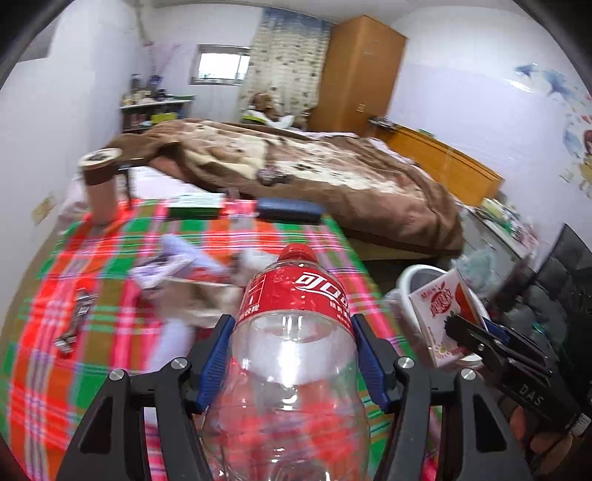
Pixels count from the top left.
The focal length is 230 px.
Estimate the true distance between the spot at (463, 193) and the spot at (381, 377). Use millimeters. A rough figure will do. Number only.
Answer:
1602
quick q: the spot at (463, 193) under 800 millimeters from the cam? (yes/no)
Answer:
no
Is the camera more than 330 millimeters away from the spot at (430, 269)? (yes/no)
Answer:
yes
distance from camera to the spot at (381, 377)? Use millimeters. A rough figure will do. Number only.
Answer:
69
